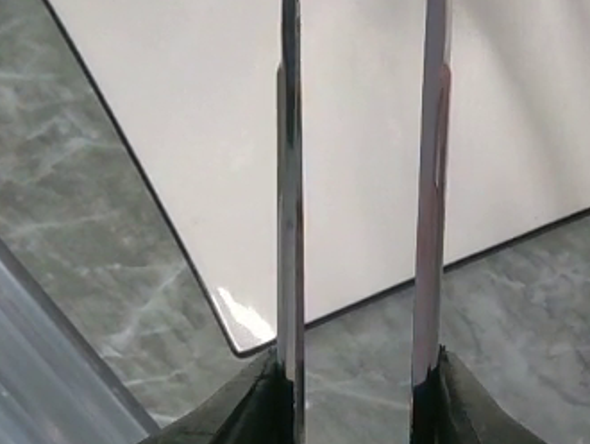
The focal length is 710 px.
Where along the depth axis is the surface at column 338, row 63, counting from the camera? 11.1 in
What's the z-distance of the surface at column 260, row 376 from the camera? 5.0 in
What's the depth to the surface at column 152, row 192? 12.1 in
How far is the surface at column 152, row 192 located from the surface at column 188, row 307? 2.5 in
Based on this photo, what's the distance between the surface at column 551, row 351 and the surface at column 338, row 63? 6.3 in
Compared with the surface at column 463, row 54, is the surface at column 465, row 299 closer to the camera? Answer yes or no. No
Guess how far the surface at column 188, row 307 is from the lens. 13.4 in
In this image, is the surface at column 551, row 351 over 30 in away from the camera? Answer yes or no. No
